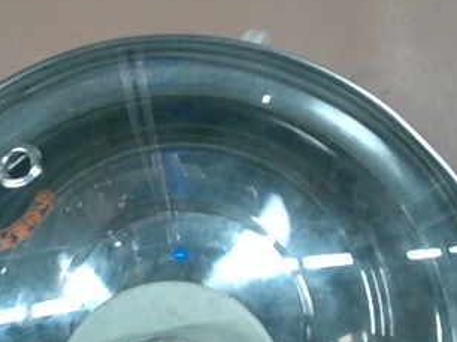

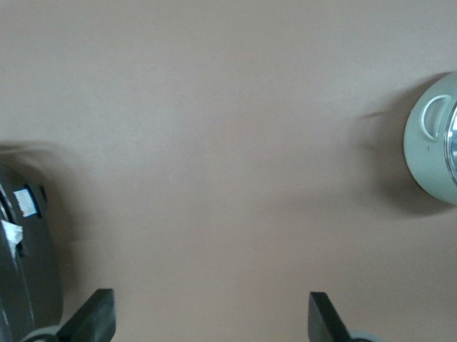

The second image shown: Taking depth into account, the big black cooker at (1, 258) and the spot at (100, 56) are 376 mm apart.
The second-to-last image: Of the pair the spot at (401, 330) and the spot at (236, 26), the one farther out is the spot at (236, 26).
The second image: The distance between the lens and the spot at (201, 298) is 658 mm.
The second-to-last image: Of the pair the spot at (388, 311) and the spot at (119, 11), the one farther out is the spot at (119, 11).
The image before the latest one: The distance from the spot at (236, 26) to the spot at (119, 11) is 71 mm.
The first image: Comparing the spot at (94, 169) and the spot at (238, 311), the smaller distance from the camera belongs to the spot at (238, 311).
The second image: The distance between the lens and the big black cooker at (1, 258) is 476 mm.
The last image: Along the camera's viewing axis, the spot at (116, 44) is 609 mm out.
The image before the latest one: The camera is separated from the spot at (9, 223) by 195 mm.
